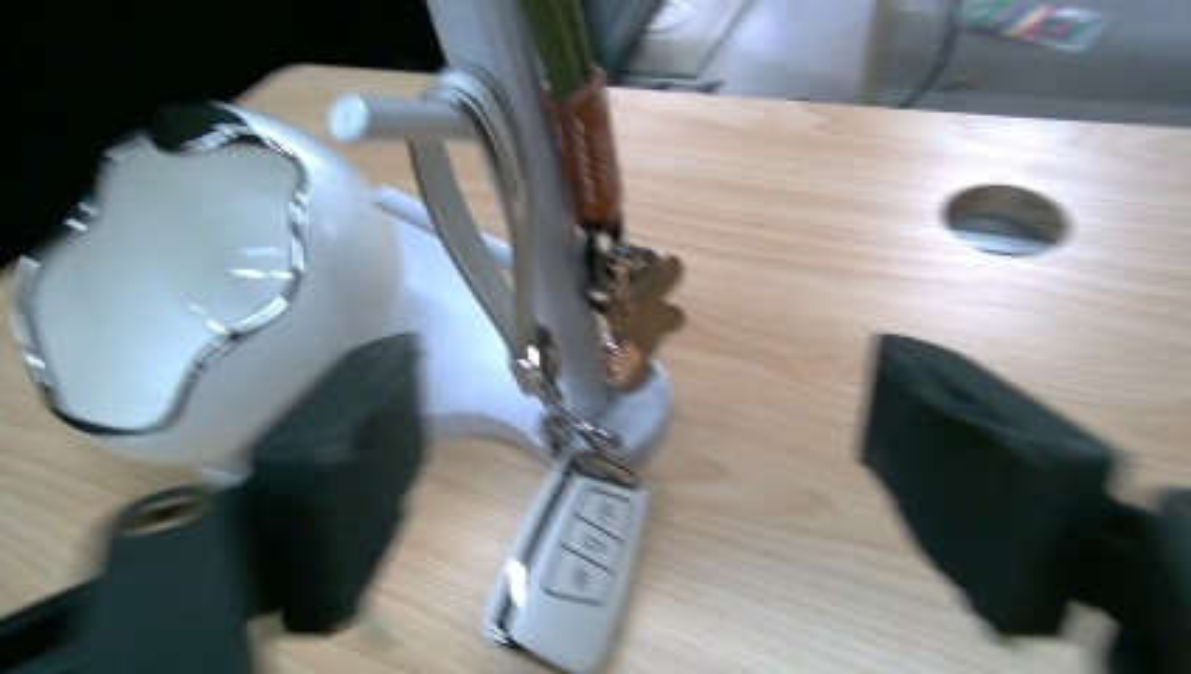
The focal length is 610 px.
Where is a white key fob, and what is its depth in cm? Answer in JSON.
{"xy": [557, 605], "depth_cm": 17.4}
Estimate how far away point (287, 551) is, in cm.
6.4
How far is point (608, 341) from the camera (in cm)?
20.2
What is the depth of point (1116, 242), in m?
0.255
